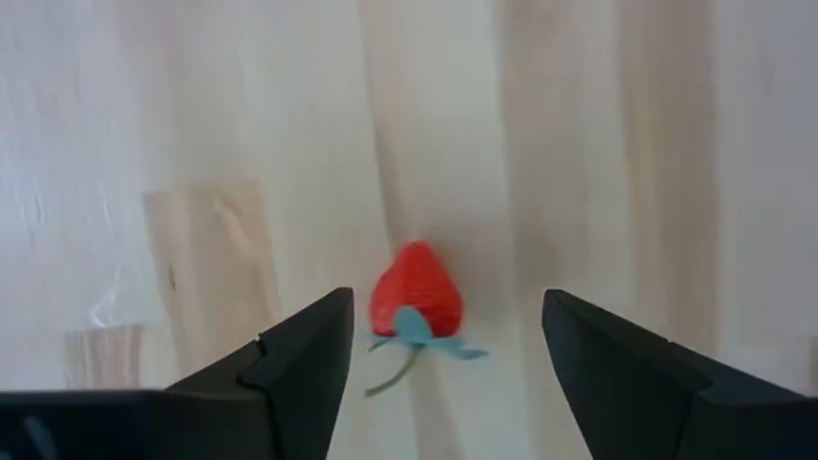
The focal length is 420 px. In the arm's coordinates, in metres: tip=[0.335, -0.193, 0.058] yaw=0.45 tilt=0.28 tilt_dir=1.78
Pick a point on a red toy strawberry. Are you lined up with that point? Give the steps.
Red toy strawberry: pixel (416, 288)
Spot straight below the gripper: (436, 284)
Gap right in the picture ≈ -0.007 m
Gap up in the picture ≈ -0.001 m
Picture right, in the arm's axes = (cos(yaw), sin(yaw)) = (cos(0.45), sin(0.45)) = (0.900, 0.435)
Picture up, in the arm's axes = (-sin(yaw), cos(yaw)) = (-0.435, 0.900)
Move = gap right * picture right + gap up * picture up = -0.007 * (0.900, 0.435) + (-0.001) * (-0.435, 0.900) = (-0.006, -0.004) m
Goal = tip + move = (0.335, -0.193) + (-0.006, -0.004) = (0.329, -0.197) m
Distance to move = sqrt((-0.006)^2 + (-0.004)^2) = 0.007 m
Lined up (within 0.02 m)? 0.007 < 0.02, so yes
